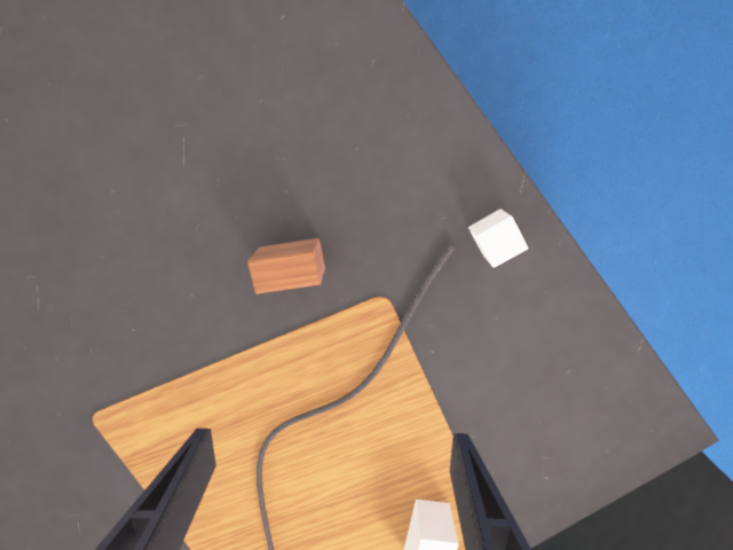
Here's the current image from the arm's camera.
(1) The block @ (x=498, y=237) sideways from the fingers: how far? Tell me briefly.
Solution: Just about 11.2 cm to the right.
(2) Work out how far left or right the point at (x=583, y=398) is from the claw. Tell me briefly.
Solution: Around 22.3 cm to the right.
(3) What side-to-side motion aligns the claw with the block @ (x=431, y=527)? Tell me briefly.
Solution: About 7.1 cm to the right.
